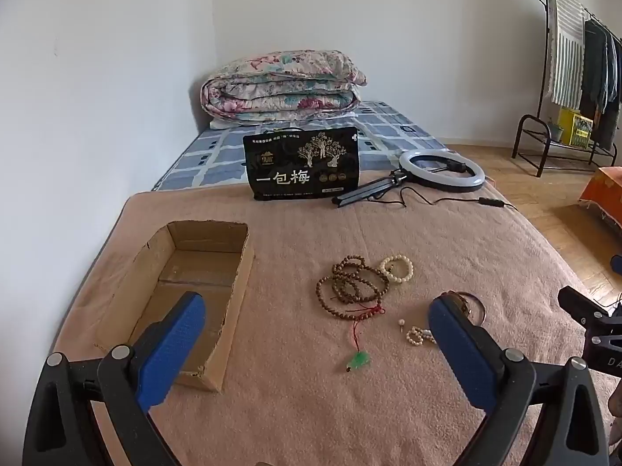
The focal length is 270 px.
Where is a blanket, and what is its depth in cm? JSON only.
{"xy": [292, 85], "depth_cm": 109.4}
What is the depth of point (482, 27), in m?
1.292
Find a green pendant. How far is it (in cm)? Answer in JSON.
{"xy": [361, 359], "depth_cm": 29.2}
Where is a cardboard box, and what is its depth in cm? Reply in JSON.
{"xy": [207, 257], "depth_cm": 43.9}
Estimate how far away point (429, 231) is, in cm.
49.1
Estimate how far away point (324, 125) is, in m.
1.120
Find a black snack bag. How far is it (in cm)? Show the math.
Position in the image: (290, 164)
Opposite edges: (246, 165), (358, 161)
Span in the image = sqrt((358 - 246)**2 + (165 - 161)**2) = 112 px
Physical span ~ 23.7 cm
Distance from the camera = focal length * physical span / span in the image = 270 * 23.7 / 112 = 57.1 cm
